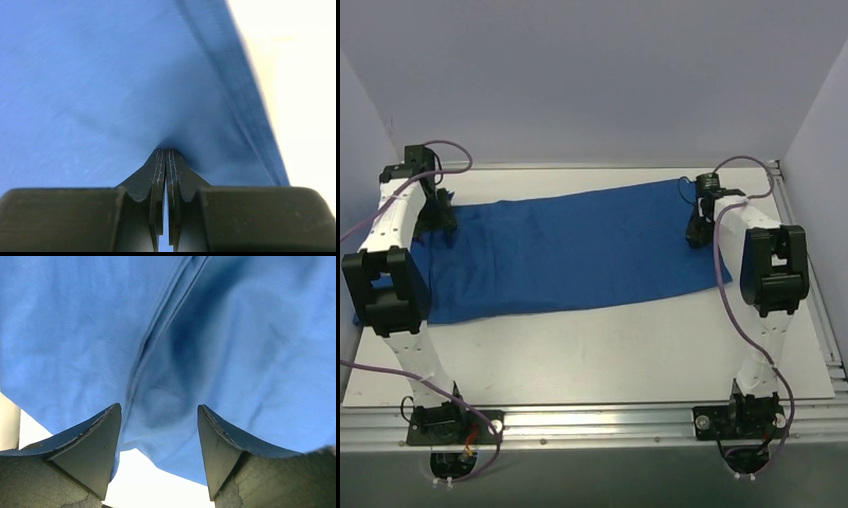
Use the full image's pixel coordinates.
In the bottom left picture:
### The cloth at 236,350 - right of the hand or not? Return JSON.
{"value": true}

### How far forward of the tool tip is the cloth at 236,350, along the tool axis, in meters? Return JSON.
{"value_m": 0.067}

